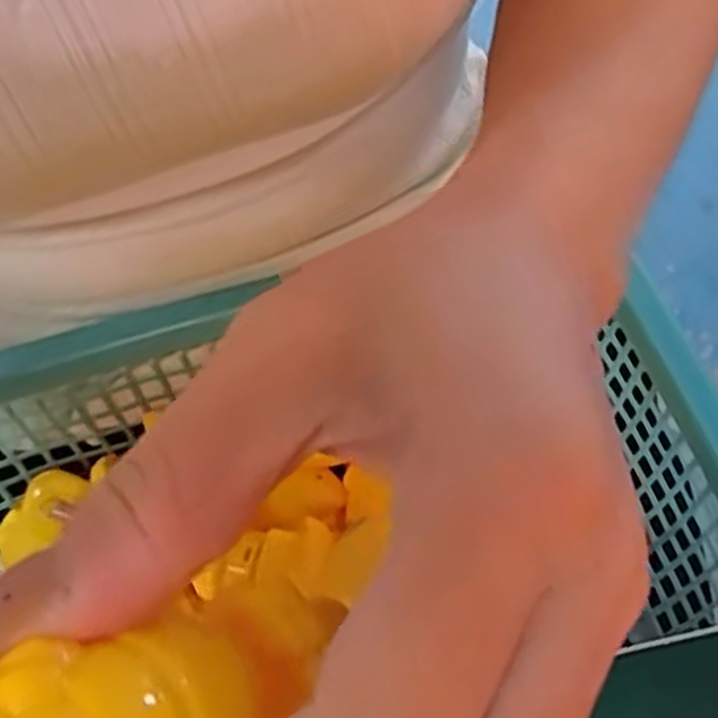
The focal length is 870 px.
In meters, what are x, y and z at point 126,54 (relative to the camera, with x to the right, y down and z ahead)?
(-0.044, -0.059, 0.173)

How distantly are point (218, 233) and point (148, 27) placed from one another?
149mm

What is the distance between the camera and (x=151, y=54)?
0.17m

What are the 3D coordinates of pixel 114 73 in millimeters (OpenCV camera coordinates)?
(-46, -56, 175)

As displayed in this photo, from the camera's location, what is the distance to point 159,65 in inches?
6.93

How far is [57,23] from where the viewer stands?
0.17 m

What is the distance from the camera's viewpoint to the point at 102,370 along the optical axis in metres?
0.34

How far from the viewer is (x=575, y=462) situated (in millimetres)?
111

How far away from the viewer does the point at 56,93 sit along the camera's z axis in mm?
176

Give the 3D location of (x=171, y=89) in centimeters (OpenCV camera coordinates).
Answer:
(-3.7, -5.6, 18.3)

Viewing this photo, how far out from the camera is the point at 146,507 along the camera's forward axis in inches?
4.84

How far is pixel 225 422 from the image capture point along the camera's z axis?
0.13 m

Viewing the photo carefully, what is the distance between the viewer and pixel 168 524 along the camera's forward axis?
0.402 ft
